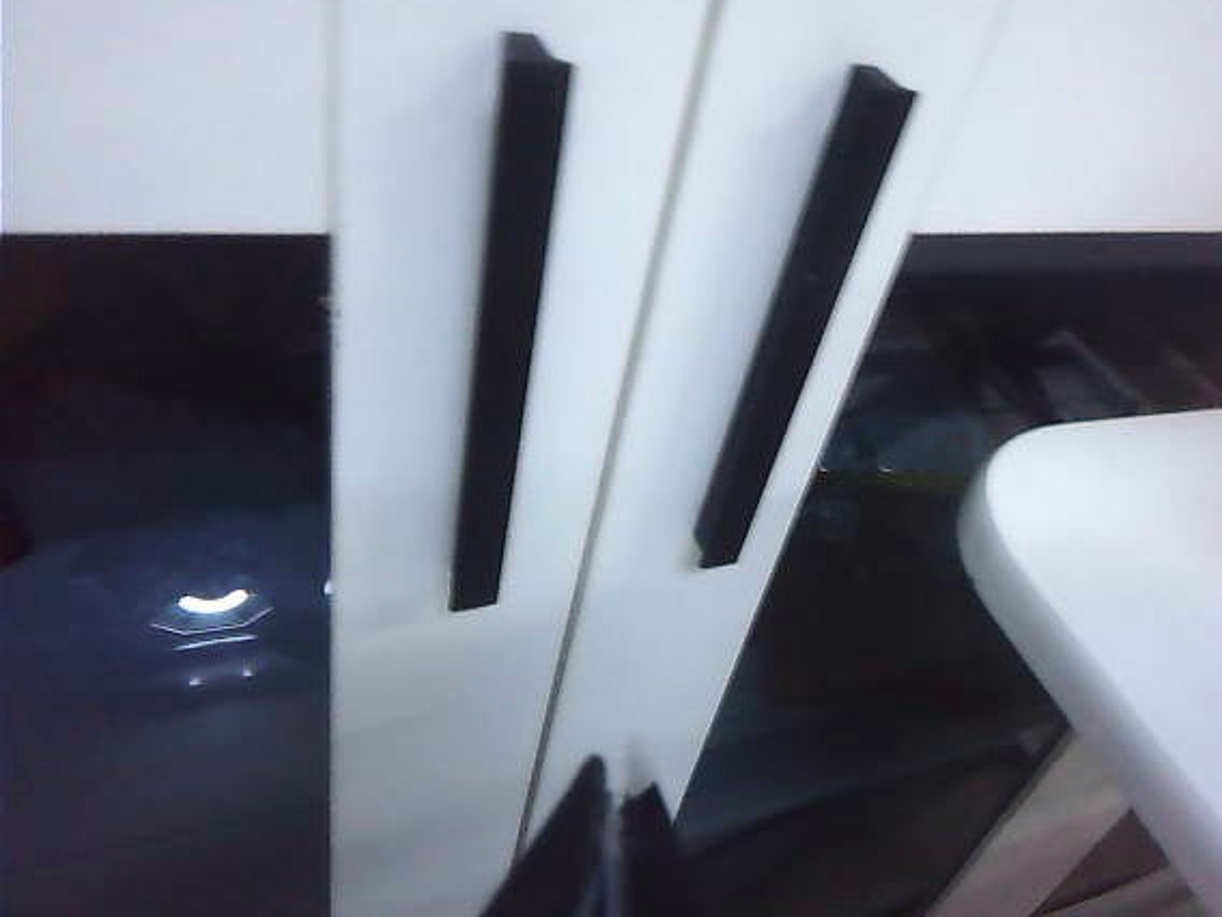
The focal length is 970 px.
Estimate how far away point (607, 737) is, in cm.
35.9
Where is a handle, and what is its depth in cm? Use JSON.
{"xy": [872, 110], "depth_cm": 20.8}
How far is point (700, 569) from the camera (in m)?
0.31
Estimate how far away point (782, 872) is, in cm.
52.7
